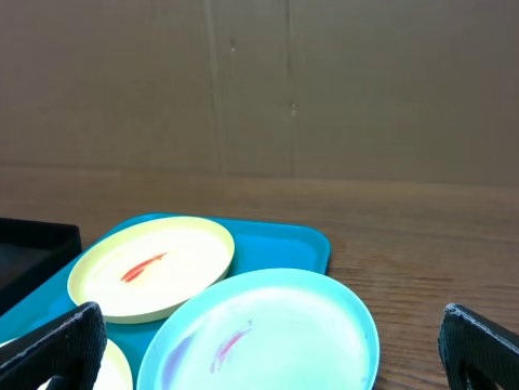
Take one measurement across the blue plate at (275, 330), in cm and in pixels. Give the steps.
True size ≈ 17.9 cm
Opposite edges: (160, 329), (375, 329)
Apparent size = 375 - 160 = 215 px
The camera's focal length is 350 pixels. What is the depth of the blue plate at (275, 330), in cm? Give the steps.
Distance from the camera = focal length × true size / apparent size = 350 × 17.9 / 215 = 29.1 cm
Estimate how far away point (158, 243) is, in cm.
45.9
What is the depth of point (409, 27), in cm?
50.0
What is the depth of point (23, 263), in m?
0.46
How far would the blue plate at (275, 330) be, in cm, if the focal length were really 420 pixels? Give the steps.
Distance from the camera = focal length × true size / apparent size = 420 × 17.9 / 215 = 35.0 cm
